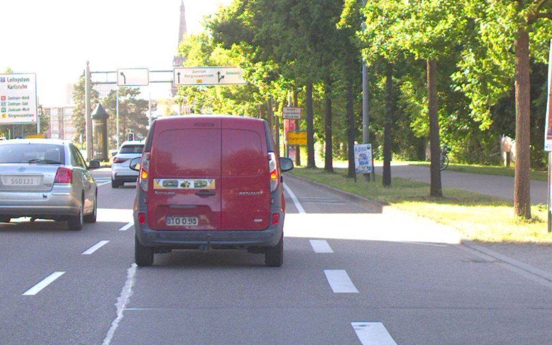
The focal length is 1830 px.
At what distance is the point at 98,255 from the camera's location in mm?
23056

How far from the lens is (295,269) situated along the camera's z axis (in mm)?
20801

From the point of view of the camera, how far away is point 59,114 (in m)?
72.3

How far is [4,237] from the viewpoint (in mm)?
26475

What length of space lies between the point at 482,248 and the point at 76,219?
22.8 ft

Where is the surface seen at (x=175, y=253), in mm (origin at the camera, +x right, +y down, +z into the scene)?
(-1152, 922, 20867)

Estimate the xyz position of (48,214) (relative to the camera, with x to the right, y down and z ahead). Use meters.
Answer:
(-3.49, 0.64, 27.96)

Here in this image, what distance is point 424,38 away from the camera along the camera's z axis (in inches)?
1490

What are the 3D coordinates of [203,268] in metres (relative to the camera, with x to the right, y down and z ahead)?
(-0.84, 1.09, 21.05)

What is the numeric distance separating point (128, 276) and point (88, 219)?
8746mm

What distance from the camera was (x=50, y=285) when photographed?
18.7m

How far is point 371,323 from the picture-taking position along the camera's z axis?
591 inches

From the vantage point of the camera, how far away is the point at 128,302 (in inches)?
663

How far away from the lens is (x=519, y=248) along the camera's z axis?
24516 millimetres
